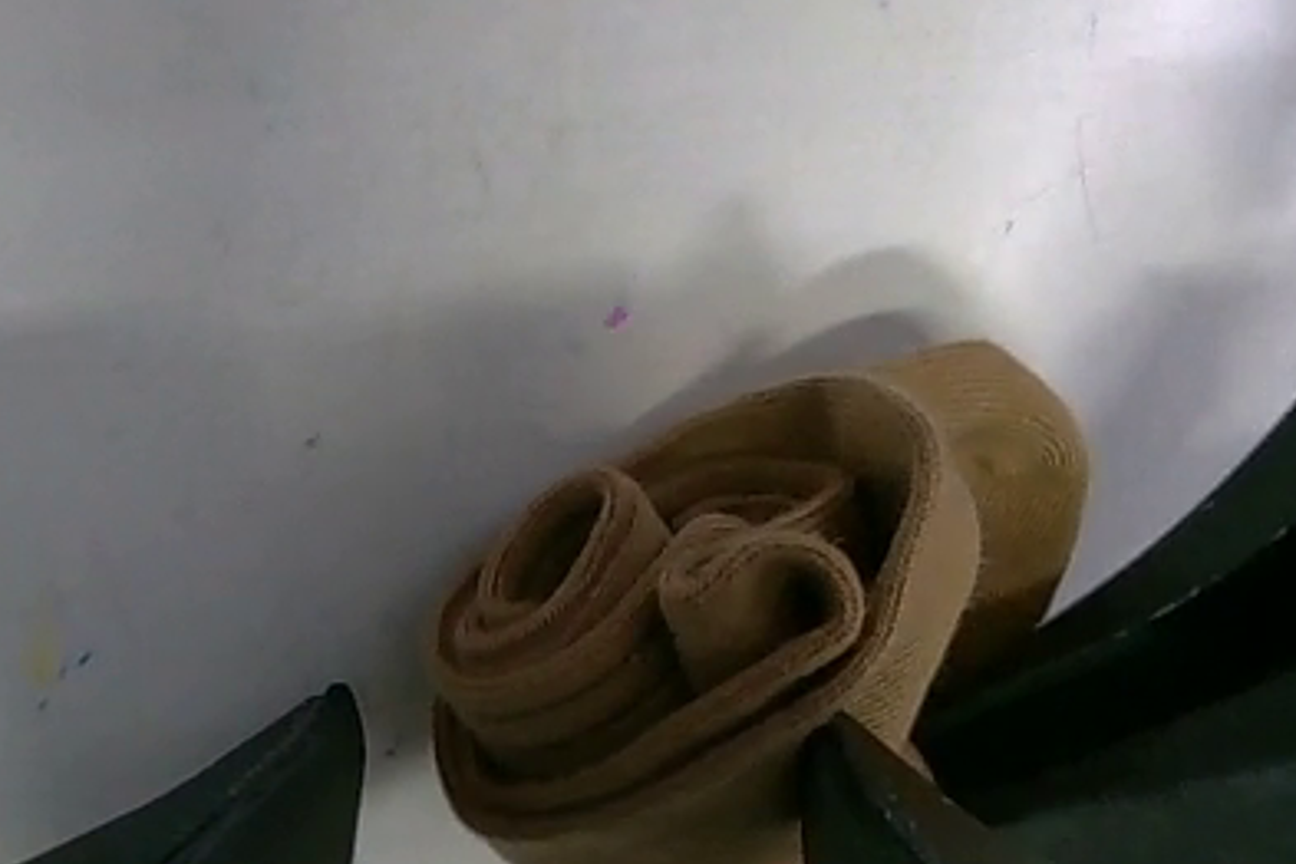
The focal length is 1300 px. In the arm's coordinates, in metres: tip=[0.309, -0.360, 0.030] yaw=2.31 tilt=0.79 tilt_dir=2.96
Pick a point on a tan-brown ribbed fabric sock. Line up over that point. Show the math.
Tan-brown ribbed fabric sock: pixel (776, 572)
Spot straight below the gripper: (576, 732)
Error right in the image: about 0.015 m
Error up in the image: about 0.021 m
Image right, in the arm's axes = (cos(yaw), sin(yaw)) = (cos(2.31), sin(2.31)) = (-0.674, 0.739)
Image up, in the arm's axes = (-sin(yaw), cos(yaw)) = (-0.739, -0.674)
Move = error right * image right + error up * image up = 0.015 * (-0.674, 0.739) + 0.021 * (-0.739, -0.674) = (-0.026, -0.003) m
New position = tip + move = (0.309, -0.360) + (-0.026, -0.003) = (0.283, -0.363) m
Distance to move = sqrt((-0.026)^2 + (-0.003)^2) = 0.026 m
Lined up to begin with (within 0.02 m)? 0.026 >= 0.02, so no
